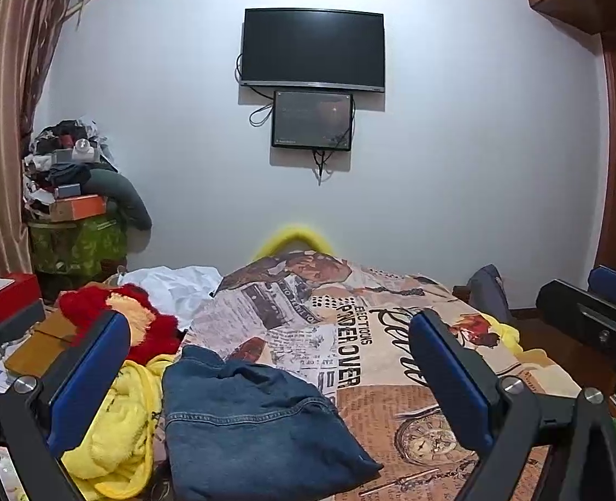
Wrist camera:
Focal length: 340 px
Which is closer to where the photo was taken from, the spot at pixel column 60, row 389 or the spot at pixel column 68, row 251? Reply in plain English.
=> Between the spot at pixel column 68, row 251 and the spot at pixel column 60, row 389, the nearer to the camera turns out to be the spot at pixel column 60, row 389.
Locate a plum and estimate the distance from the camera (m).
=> I'd need a view that shows the plum, and this one doesn't.
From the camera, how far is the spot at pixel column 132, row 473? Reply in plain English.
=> The image puts the spot at pixel column 132, row 473 at a depth of 0.35 metres.
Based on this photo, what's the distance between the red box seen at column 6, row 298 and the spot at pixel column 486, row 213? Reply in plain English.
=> The Euclidean distance from the red box seen at column 6, row 298 to the spot at pixel column 486, row 213 measures 2.30 metres.
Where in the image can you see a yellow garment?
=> column 121, row 433
